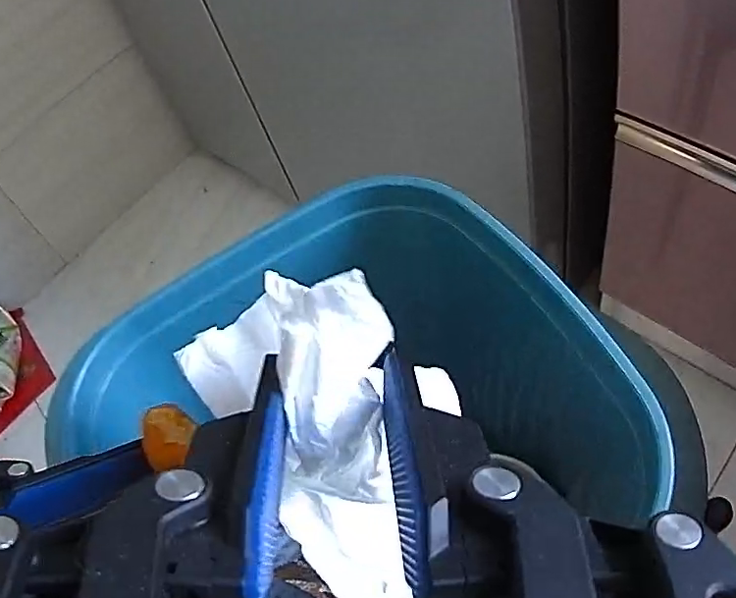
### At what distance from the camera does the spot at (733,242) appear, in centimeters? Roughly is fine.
55 centimeters

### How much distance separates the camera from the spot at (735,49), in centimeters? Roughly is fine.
40 centimeters

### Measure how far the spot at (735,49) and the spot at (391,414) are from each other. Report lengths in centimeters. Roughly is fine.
47 centimeters

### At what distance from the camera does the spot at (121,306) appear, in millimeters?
1192 millimeters

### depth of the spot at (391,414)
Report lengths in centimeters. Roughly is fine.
11 centimeters

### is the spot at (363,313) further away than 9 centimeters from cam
yes

